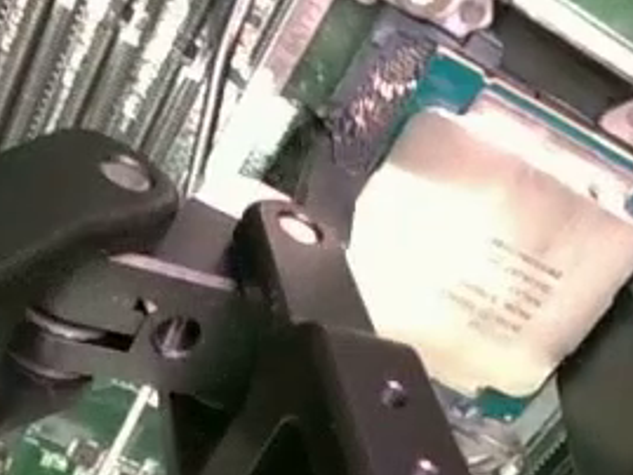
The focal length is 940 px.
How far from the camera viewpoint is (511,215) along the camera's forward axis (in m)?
0.142

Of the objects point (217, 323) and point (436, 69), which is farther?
point (436, 69)

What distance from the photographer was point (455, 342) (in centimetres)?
14.8

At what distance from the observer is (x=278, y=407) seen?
0.303ft

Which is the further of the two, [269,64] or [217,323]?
[269,64]

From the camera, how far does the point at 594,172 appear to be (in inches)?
5.44

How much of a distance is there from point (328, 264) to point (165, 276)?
1.9 cm

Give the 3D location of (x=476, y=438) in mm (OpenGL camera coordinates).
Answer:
(30, -38, -171)

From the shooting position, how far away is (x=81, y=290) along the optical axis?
0.106 m

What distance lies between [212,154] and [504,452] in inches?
3.03

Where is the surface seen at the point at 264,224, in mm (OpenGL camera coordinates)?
(-6, 1, -114)

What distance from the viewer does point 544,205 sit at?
0.457 feet

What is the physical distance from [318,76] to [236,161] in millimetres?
20

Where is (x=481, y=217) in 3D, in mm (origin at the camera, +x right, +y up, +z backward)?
(25, 3, -143)

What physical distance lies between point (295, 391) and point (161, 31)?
7.4 cm

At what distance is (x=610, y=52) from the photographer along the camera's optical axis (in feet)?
0.442

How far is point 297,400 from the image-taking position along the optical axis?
0.293ft

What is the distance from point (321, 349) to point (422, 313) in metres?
0.061

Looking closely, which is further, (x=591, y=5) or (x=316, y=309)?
(x=591, y=5)

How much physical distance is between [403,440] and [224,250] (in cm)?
4.5

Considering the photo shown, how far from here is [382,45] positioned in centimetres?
13.9
